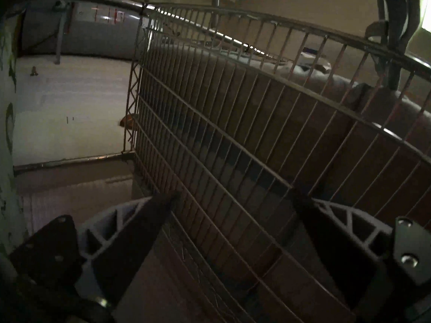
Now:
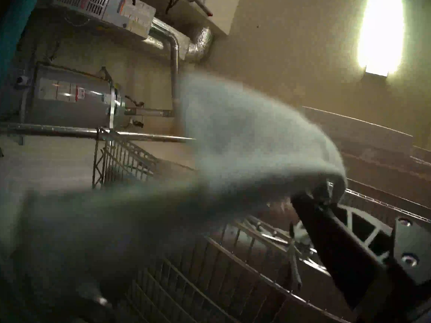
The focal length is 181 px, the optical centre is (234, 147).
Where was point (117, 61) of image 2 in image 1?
out of view
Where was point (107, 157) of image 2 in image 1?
[149, 36]
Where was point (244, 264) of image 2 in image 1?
[301, 89]
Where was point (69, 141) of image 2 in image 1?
[106, 63]
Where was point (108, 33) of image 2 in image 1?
out of view
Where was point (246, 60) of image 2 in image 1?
out of view
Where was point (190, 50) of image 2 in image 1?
out of view
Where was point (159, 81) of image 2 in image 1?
hidden
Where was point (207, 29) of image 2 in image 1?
out of view
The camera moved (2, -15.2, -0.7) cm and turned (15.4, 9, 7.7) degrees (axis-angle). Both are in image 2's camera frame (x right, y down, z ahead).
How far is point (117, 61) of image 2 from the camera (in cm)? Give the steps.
In image 1: out of view, so can't triangulate
Estimated depth ≈ 218.8 cm
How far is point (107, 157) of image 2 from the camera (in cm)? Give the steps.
In image 1: (149, 36)
Lens distortion: too large to triangulate
Estimated depth ≈ 43.0 cm
